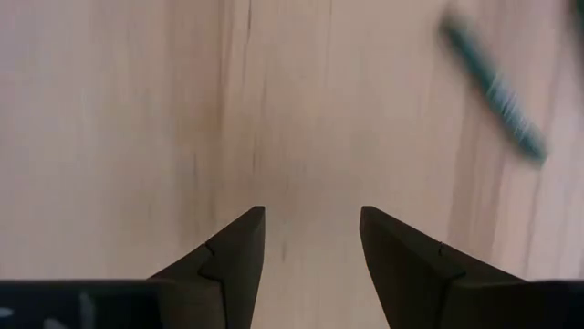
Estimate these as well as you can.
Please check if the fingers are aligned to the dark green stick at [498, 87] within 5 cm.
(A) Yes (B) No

B

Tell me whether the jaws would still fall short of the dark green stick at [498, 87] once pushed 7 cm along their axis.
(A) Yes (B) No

B

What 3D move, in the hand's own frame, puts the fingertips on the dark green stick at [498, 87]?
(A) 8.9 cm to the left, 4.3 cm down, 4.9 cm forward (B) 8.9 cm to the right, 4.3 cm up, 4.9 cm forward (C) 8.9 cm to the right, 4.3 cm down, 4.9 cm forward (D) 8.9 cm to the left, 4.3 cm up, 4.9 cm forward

B

